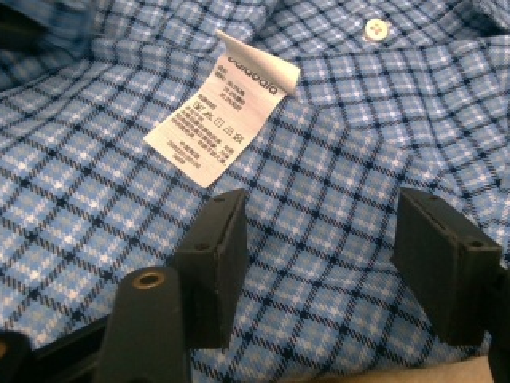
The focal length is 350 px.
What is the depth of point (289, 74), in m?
0.131
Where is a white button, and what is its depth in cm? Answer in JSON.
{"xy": [376, 27], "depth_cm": 15.8}
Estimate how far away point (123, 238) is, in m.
0.112
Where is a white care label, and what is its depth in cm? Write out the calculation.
Location: (206, 133)
Edge pixels: (181, 170), (262, 51)
Size in pixels = sqrt((262 - 181)^2 + (170 - 51)^2) = 144 px
Physical size ≈ 5.4 cm
Depth = focal length * physical size / size in pixels = 350 * 5.4 / 144 = 13.1 cm
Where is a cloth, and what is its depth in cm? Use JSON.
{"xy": [469, 110], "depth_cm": 14.4}
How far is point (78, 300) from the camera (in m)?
0.095
